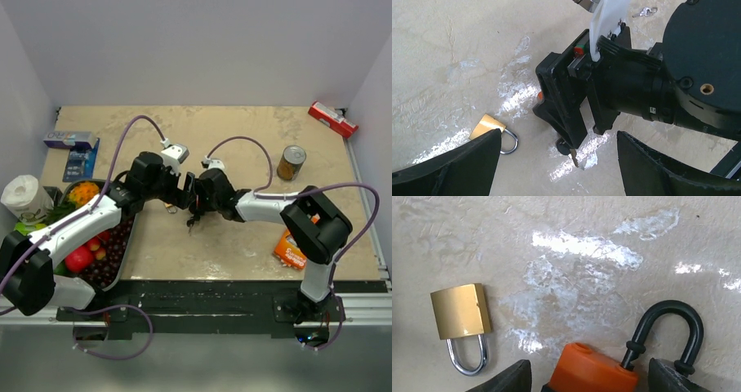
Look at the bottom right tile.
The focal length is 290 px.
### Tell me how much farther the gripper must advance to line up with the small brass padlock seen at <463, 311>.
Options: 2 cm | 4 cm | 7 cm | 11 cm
4 cm

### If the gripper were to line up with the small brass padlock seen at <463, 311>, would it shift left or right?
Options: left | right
left

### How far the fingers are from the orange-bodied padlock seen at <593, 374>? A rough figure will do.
1 cm

